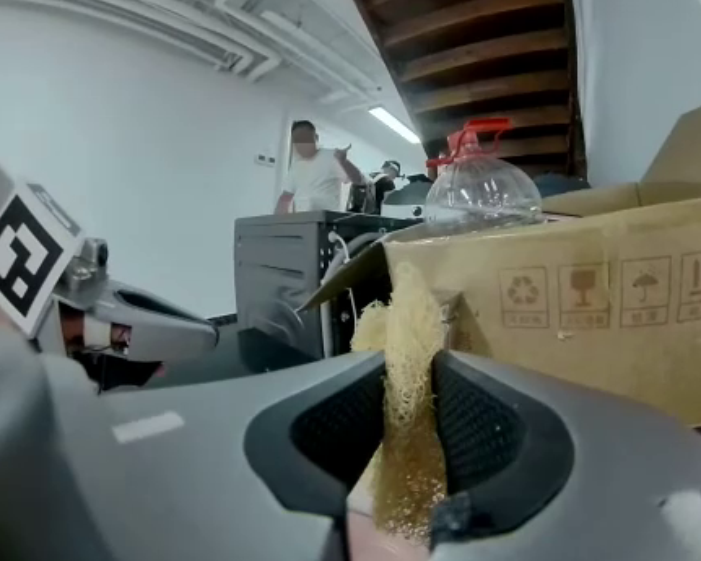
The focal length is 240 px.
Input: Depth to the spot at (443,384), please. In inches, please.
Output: 3.8 inches.
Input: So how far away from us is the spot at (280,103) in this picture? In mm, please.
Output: I'd estimate 2214 millimetres.
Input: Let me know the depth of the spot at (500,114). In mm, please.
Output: Looks like 1280 millimetres.
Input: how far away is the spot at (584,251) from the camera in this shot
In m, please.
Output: Depth: 0.154 metres.
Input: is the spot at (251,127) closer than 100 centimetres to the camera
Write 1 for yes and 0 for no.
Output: 0
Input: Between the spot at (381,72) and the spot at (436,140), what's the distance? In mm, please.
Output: approx 1068 millimetres
